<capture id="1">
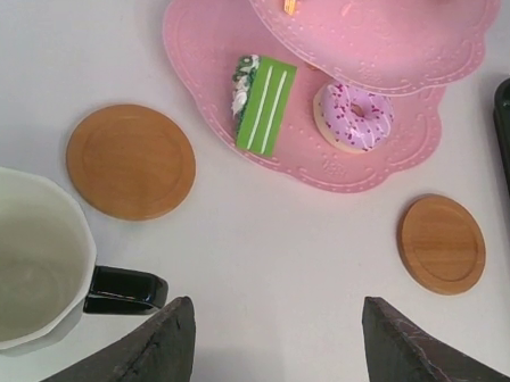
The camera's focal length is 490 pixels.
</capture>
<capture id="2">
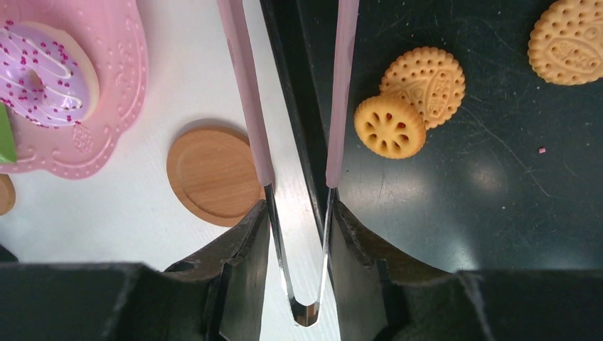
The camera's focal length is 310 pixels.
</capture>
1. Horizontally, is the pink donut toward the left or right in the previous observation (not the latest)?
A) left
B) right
B)
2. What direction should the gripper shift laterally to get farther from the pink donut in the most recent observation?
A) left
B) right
B)
